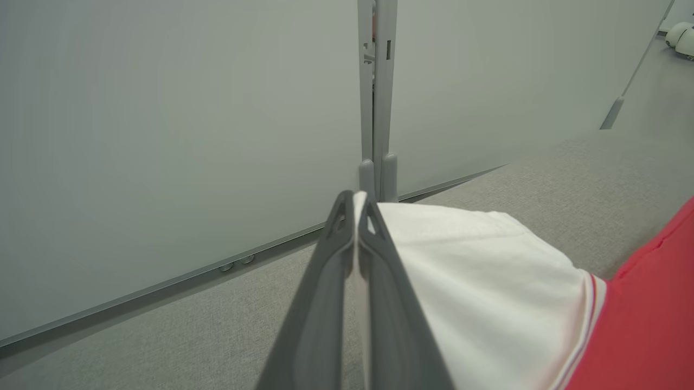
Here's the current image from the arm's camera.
I want to know how far the pale panel wall @ <162, 136> is from the surface at <477, 109>. Measure in cm.

67.7 centimeters

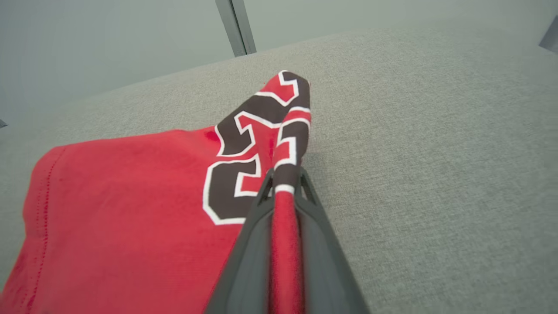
I want to know how far the surface at <388, 32> is from the surface at <449, 115>. Measure in cm.

20.3 centimeters

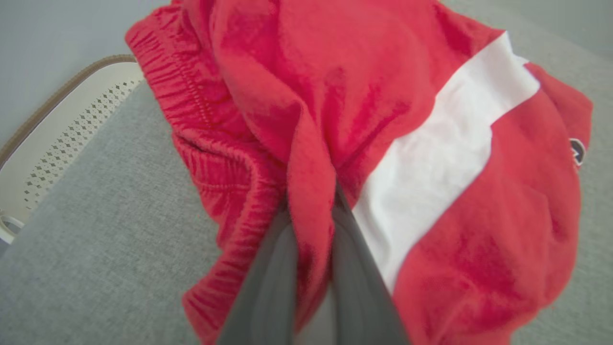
I want to know how far the surface at <377, 85> is from the garment @ <334, 105>. Measure in cm.

2.3 centimeters

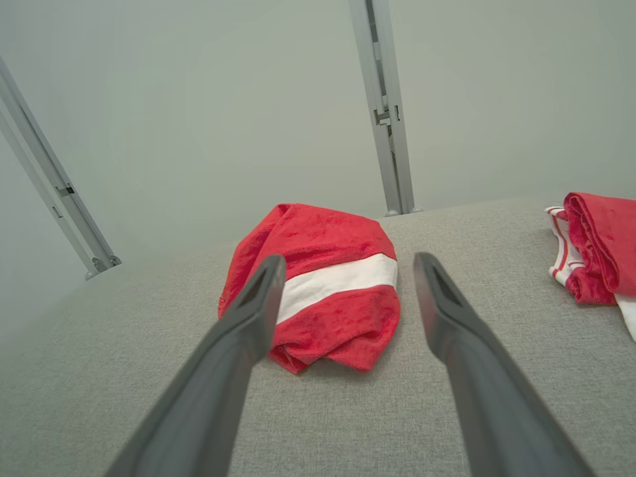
I want to know how far the surface at <44, 260> is from the garment @ <318, 285>. Measure in cm.

98.7 centimeters

